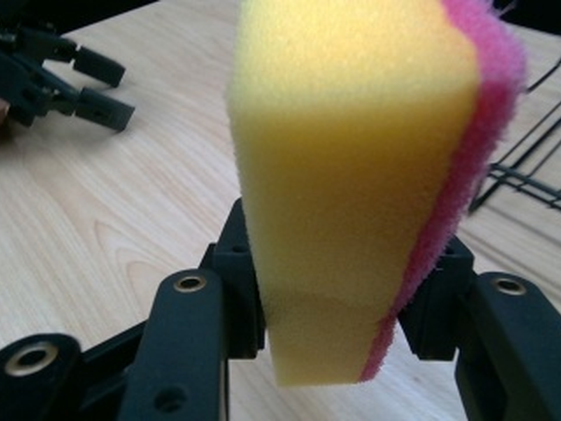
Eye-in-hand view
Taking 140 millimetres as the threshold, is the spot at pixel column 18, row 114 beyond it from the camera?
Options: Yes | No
Yes
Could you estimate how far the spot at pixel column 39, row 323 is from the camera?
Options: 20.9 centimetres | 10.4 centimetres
20.9 centimetres
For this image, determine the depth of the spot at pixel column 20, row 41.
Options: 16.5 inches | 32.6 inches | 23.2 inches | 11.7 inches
11.7 inches
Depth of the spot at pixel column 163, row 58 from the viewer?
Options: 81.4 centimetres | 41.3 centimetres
41.3 centimetres
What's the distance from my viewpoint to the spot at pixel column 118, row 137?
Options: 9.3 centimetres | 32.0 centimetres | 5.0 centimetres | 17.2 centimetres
32.0 centimetres
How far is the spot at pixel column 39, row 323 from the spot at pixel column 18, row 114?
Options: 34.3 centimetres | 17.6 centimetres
17.6 centimetres
